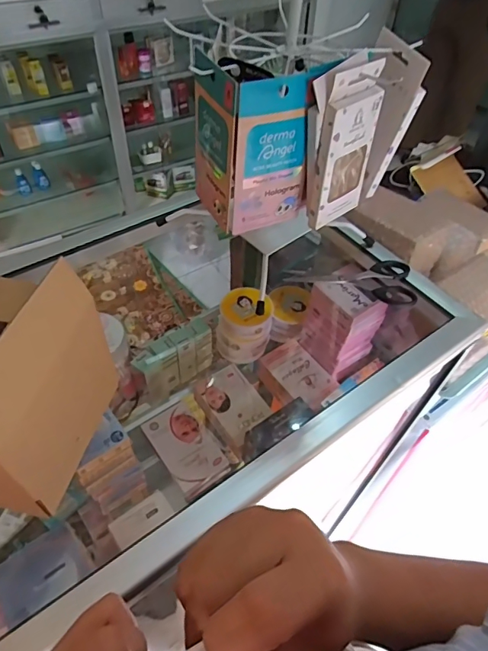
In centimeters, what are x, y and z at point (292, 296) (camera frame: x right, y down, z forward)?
(8.0, -4.9, 74.4)

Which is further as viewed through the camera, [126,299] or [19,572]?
[126,299]

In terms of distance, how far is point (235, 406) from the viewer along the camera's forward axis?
0.63 meters

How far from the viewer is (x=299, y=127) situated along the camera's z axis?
1.298ft

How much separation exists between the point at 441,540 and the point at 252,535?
163.4cm

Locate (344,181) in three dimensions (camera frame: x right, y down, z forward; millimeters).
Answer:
(99, -141, 442)

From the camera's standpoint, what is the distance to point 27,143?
5.431ft

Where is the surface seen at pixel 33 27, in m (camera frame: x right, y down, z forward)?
(-0.649, -0.919, 1.383)

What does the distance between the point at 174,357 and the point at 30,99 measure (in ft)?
4.59

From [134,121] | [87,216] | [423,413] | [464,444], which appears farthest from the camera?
[87,216]

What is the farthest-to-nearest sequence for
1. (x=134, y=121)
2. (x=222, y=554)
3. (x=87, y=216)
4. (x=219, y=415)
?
(x=87, y=216) > (x=134, y=121) > (x=219, y=415) > (x=222, y=554)

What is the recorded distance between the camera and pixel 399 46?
403mm

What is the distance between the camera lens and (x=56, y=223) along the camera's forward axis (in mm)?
2089

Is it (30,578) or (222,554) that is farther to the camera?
(30,578)

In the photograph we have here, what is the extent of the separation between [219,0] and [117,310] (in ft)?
3.89

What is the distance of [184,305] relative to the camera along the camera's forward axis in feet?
6.08

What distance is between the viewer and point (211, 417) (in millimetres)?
630

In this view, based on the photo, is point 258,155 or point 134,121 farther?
point 134,121

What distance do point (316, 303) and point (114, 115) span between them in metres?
1.41

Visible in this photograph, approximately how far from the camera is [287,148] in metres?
0.40

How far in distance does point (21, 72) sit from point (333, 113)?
157.1cm

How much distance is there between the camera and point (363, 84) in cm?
39.1

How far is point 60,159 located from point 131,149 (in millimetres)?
311
